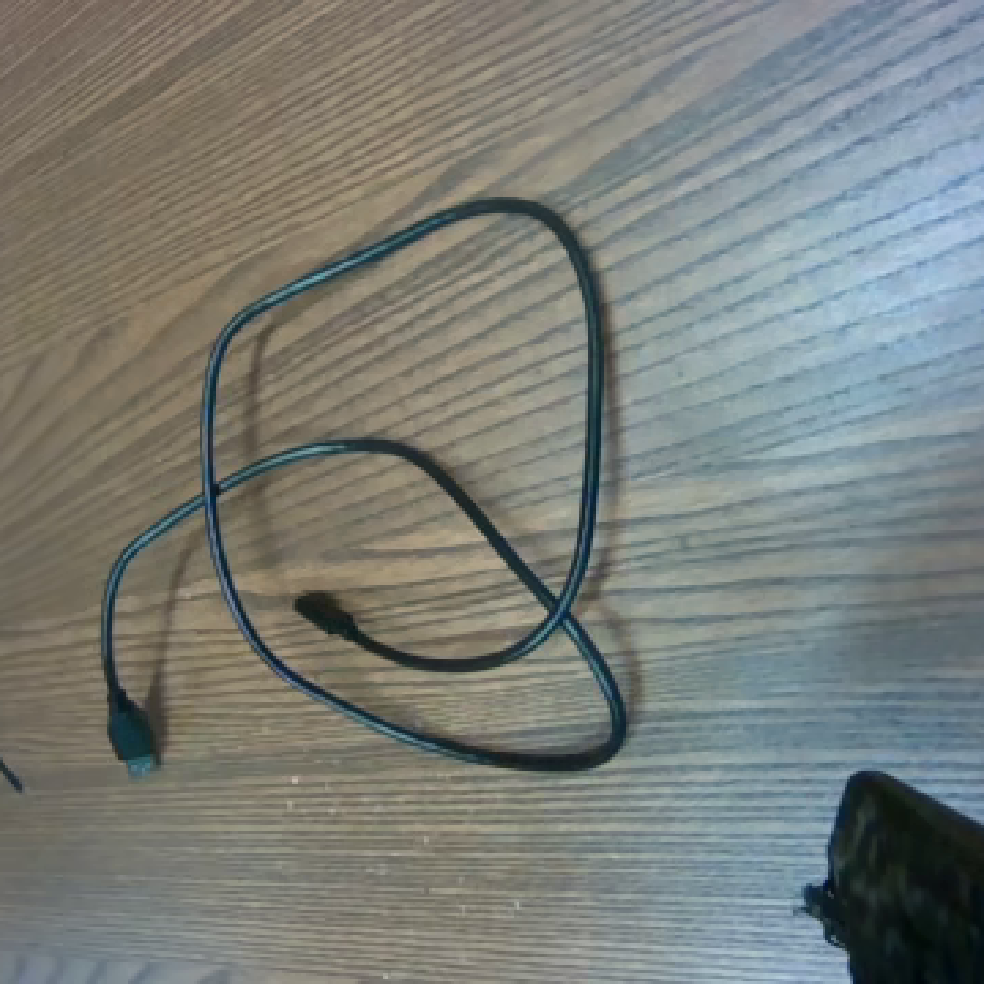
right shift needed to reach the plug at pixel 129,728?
No.
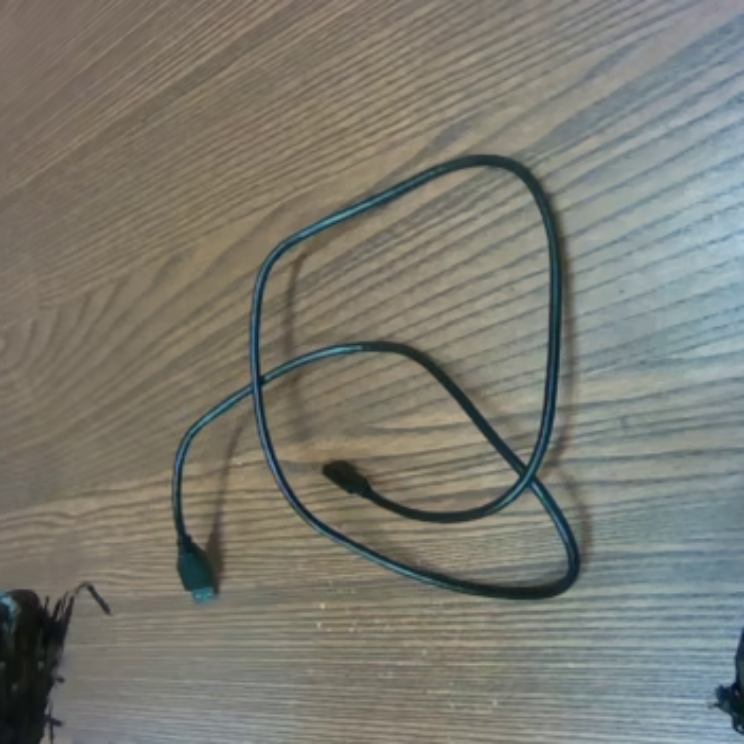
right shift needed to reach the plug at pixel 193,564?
No.
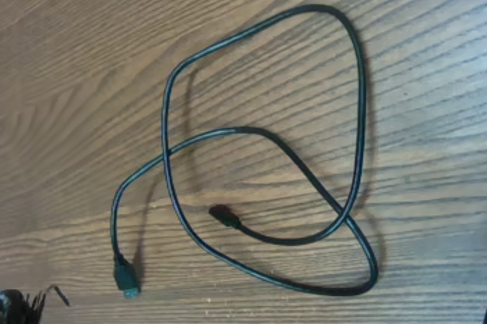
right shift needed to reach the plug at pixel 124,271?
No.
